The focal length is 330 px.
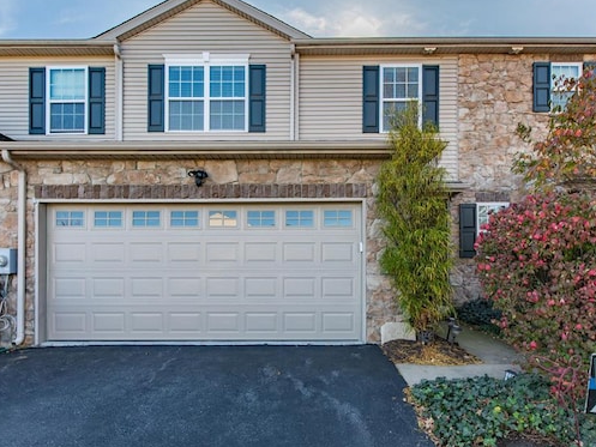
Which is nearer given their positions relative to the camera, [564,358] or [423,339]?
[564,358]

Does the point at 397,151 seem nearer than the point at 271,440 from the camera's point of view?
No

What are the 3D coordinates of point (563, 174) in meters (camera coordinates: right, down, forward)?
(3.12, -0.58, 4.18)

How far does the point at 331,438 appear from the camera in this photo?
3.00 metres

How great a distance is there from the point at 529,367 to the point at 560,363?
306mm

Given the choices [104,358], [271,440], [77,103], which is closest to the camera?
[271,440]

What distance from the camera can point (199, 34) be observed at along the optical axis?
687cm

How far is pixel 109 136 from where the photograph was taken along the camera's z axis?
6587 millimetres

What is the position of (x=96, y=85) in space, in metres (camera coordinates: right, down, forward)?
(-4.14, -2.83, 6.62)

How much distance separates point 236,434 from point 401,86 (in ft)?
22.5

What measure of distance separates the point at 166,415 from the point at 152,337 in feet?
7.79

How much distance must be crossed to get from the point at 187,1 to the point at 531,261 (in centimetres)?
753

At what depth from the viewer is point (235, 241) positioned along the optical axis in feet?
18.1

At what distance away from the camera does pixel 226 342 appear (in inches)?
214

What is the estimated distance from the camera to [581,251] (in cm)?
316

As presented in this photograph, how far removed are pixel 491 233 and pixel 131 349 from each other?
5278 millimetres

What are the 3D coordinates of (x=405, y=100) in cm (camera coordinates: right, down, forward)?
(220, -254, 705)

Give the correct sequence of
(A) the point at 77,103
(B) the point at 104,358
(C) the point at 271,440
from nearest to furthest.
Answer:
(C) the point at 271,440 < (B) the point at 104,358 < (A) the point at 77,103

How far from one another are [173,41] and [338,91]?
359 centimetres

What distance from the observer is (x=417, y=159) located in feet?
16.3

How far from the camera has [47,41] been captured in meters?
6.29

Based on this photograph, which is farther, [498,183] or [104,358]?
[498,183]

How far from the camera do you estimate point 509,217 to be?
3573 millimetres
